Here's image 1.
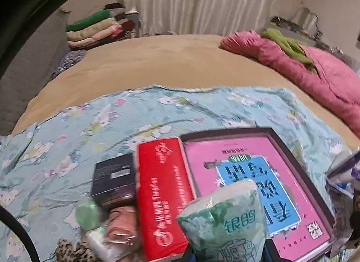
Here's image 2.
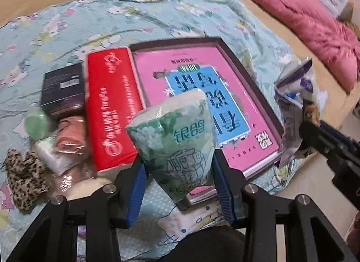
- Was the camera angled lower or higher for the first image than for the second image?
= higher
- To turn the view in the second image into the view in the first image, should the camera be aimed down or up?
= up
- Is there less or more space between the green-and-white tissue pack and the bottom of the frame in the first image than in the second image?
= less
